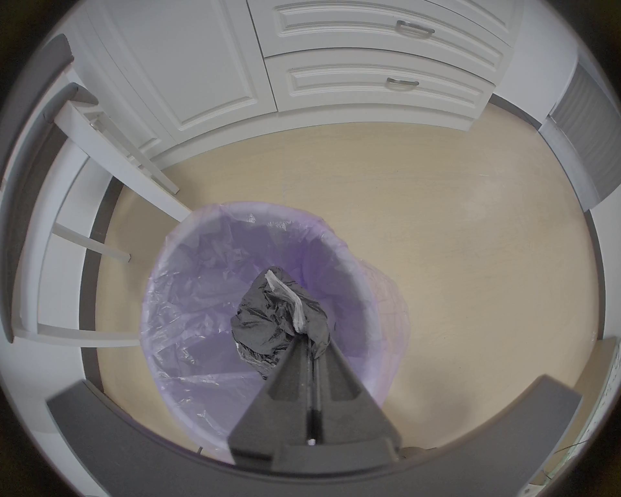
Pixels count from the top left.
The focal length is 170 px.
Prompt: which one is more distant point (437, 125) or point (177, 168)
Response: Point (177, 168)

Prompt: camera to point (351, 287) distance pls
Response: 120 mm

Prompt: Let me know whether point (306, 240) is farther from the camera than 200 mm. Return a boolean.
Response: False

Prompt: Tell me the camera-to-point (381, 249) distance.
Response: 365 mm

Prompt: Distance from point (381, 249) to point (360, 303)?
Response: 283 mm

